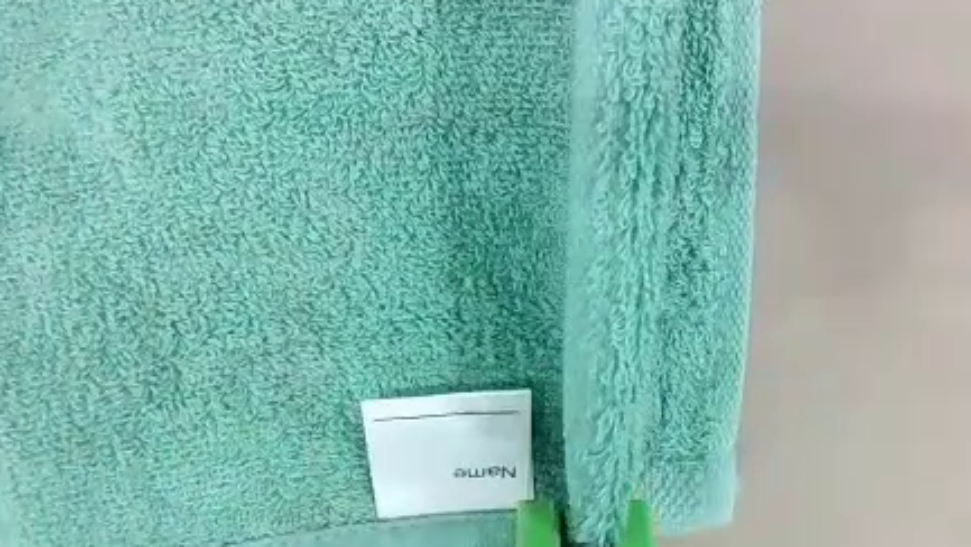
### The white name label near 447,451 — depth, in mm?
150

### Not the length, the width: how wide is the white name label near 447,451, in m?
0.031

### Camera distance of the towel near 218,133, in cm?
12.4

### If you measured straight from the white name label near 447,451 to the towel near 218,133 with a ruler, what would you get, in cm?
7.1

